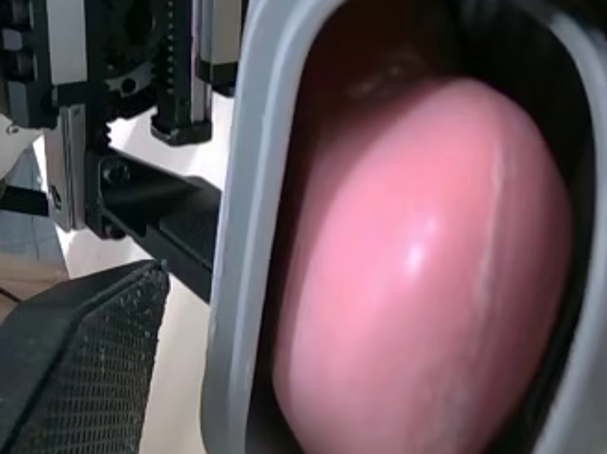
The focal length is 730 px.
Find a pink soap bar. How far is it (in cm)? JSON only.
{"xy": [433, 249], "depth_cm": 5.7}
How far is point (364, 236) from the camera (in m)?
0.061
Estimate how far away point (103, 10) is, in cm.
14.5
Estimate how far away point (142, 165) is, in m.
0.165
